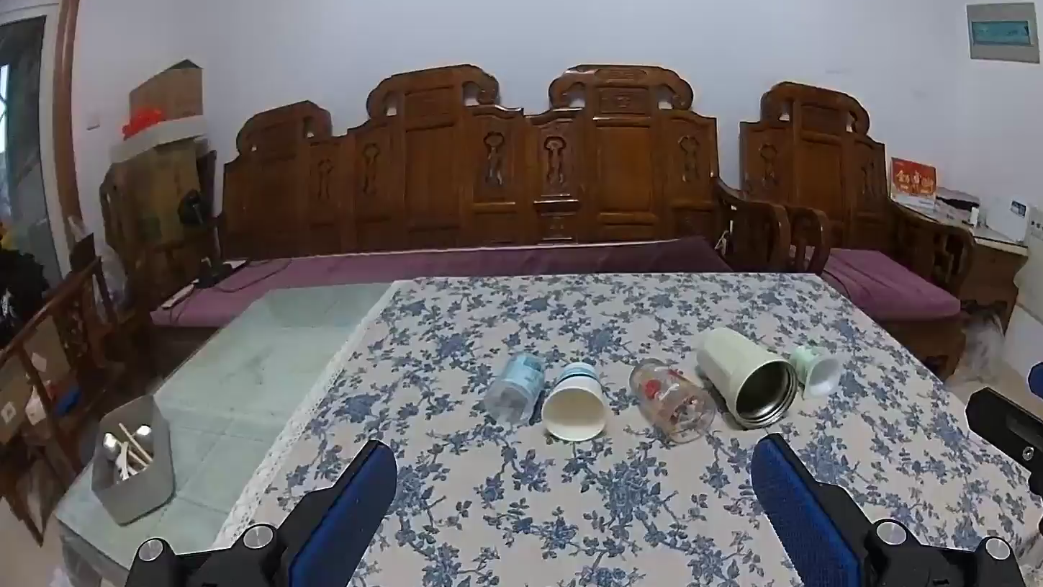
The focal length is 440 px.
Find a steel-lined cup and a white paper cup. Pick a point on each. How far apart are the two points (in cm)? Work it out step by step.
Steel-lined cup: at (721, 355), depth ≈ 52.8 cm
White paper cup: at (574, 413), depth ≈ 48.0 cm
Offset across the image ≈ 19.3 cm
Depth offset = 52.8 − 48.0 = 4.8 cm
Distance = √(offset across the image² + depth offset²) = √(19.3² + 4.8²) = 19.9 cm
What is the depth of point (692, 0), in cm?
131.6
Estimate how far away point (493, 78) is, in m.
1.435
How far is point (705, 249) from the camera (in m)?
1.437
